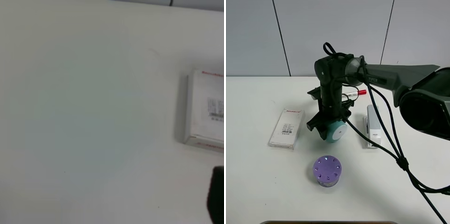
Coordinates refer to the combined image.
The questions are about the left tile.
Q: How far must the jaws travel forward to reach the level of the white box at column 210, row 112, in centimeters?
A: 27.8 centimeters
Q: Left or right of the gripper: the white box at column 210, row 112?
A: right
